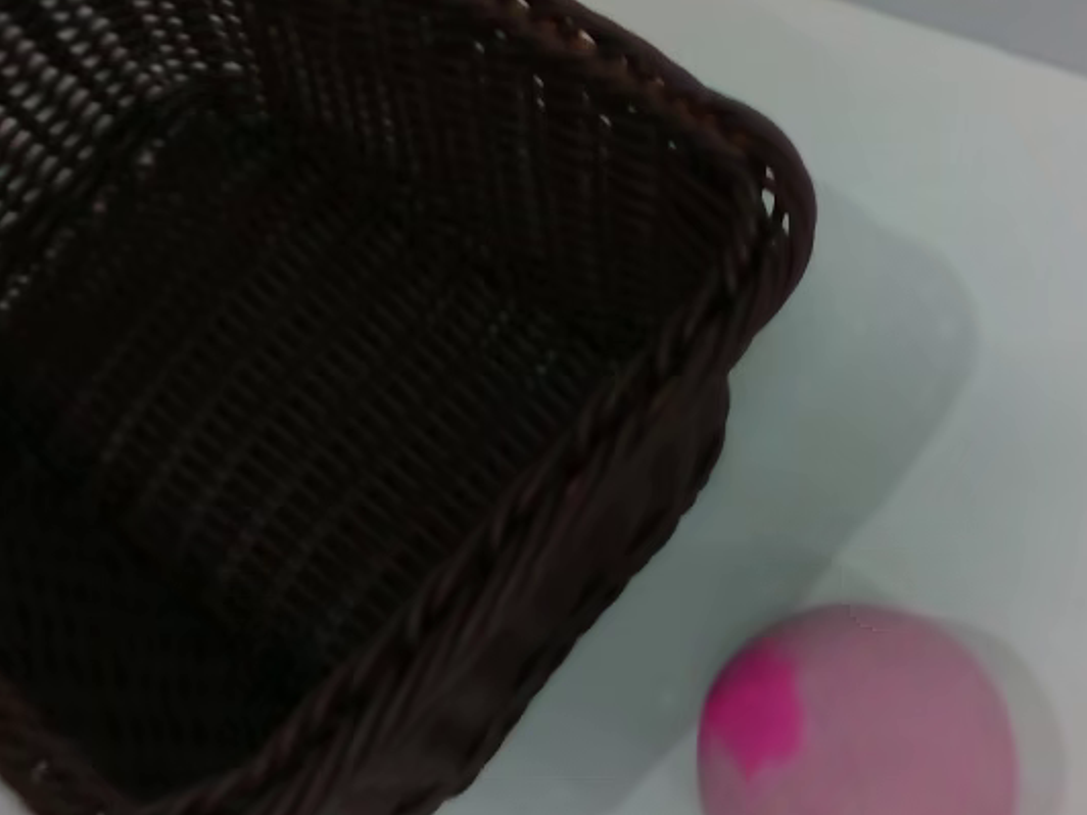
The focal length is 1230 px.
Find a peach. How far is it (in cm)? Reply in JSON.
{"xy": [861, 758], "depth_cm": 36.7}
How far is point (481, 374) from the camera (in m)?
0.437
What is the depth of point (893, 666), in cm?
38.1
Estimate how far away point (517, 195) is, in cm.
40.2
